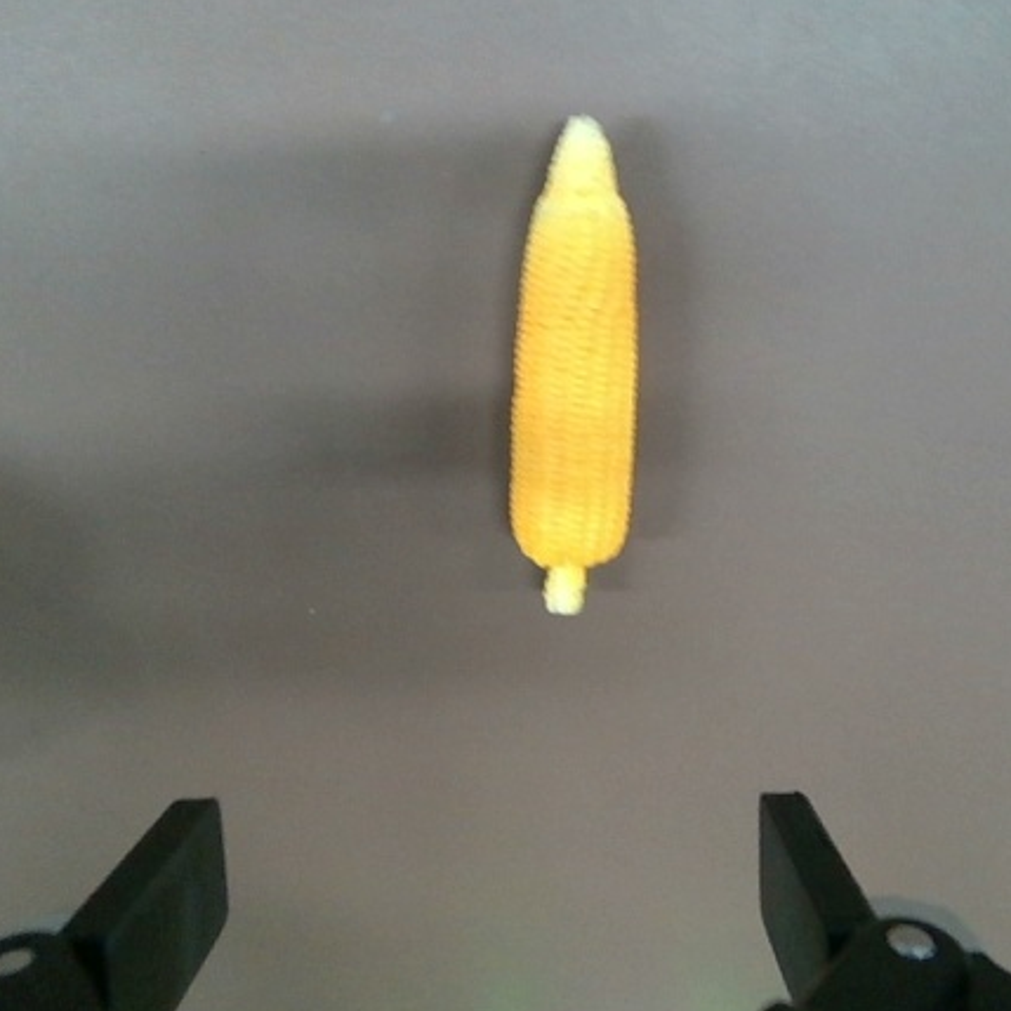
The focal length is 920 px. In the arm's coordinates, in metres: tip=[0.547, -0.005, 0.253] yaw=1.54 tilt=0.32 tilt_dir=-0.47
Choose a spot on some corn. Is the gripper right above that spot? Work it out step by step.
Corn: at (573, 357)
Spot straight below the gripper: (595, 417)
Error right in the picture ≈ -0.008 m
Error up in the picture ≈ 0.024 m
Picture right, in the arm's axes = (cos(yaw), sin(yaw)) = (cos(1.54), sin(1.54)) = (0.031, 1.000)
Picture up, in the arm's axes = (-sin(yaw), cos(yaw)) = (-1.000, 0.031)
Move = error right × picture right + error up × picture up = -0.008 × (0.031, 1.000) + 0.024 × (-1.000, 0.031) = (-0.024, -0.007) m
Target = tip + move = (0.547, -0.005) + (-0.024, -0.007) = (0.523, -0.012) m
Distance to move = √((-0.024)² + (-0.007)²) = 0.025 m
Lined up (within 0.02 m)? 0.025 ≥ 0.02, so no
